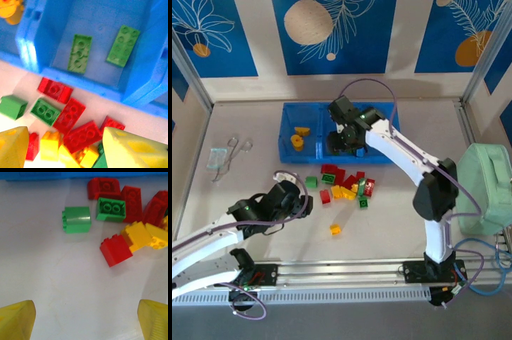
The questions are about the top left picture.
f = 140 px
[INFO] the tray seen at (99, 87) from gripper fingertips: 12 cm
